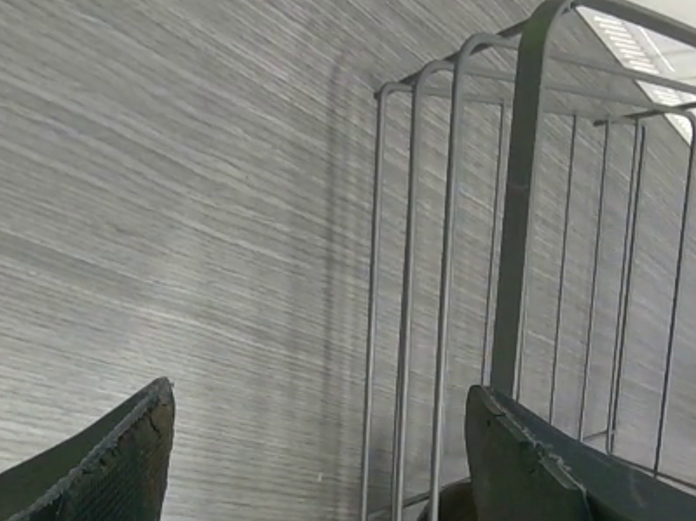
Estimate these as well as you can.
(1) Say whether the rack at x=532, y=152 is less than 5 centimeters from the pincer tips. Reply YES or NO.
Solution: NO
